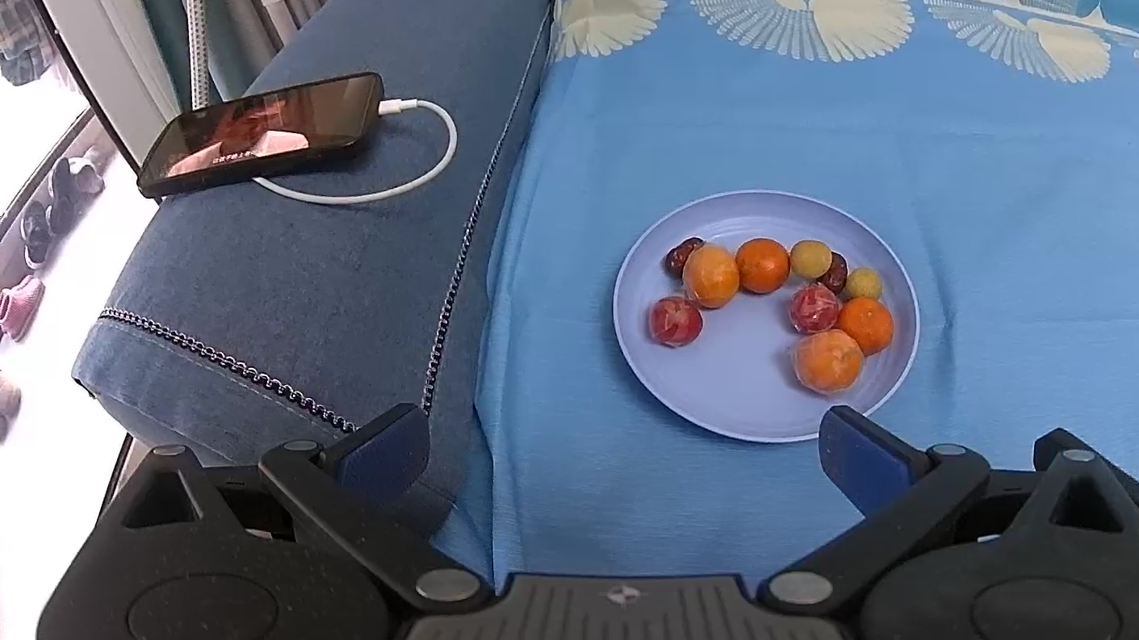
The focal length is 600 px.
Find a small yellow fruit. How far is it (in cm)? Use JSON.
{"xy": [809, 259], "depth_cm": 38.1}
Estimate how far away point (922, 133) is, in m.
0.503
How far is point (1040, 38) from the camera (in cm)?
59.1
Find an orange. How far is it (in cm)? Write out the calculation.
Pixel: (764, 262)
Endpoints: (758, 238), (769, 292)
Span in the image = √((769 − 758)² + (292 − 238)²) = 55 px
Physical span ≈ 3.6 cm
Distance from the camera = focal length × physical span ÷ span in the image = 600 × 3.6 ÷ 55 = 39.3 cm
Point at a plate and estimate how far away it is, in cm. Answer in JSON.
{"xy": [733, 382], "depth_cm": 36.2}
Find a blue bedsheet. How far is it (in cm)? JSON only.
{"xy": [1082, 233], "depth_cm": 40.8}
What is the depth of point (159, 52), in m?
0.684
